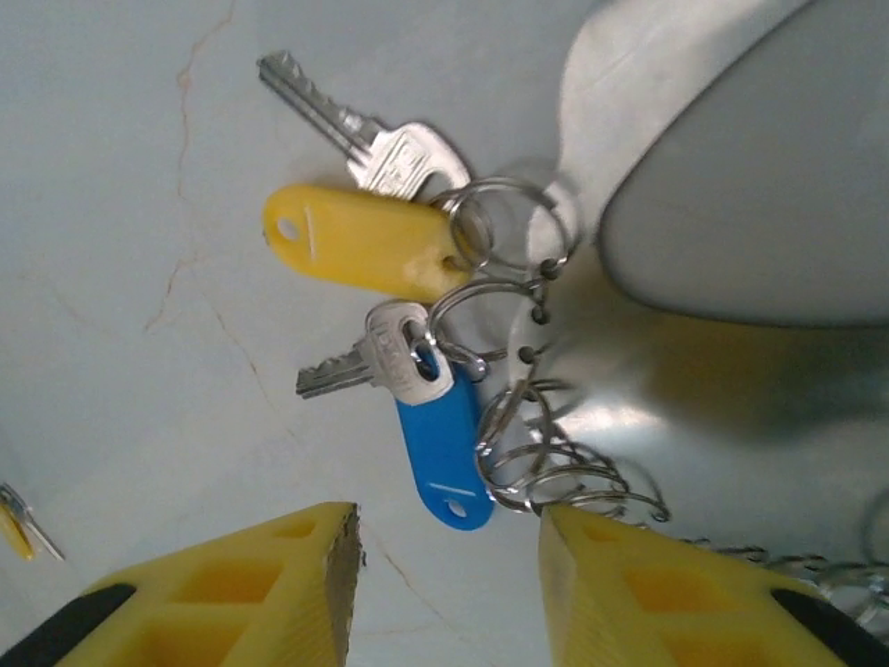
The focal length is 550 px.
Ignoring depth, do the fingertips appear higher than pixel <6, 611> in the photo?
yes
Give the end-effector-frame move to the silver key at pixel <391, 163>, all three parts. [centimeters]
left: 1.2 centimeters, up: 5.4 centimeters, forward: 4.3 centimeters
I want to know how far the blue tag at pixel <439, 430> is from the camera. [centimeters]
12.7 centimeters
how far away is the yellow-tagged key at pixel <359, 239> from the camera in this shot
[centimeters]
11.3 centimeters
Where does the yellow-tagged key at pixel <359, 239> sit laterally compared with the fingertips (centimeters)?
left: 1.9 centimeters
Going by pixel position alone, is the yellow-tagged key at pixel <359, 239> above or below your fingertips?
above
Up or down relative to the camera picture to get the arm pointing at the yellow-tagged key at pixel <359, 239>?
up
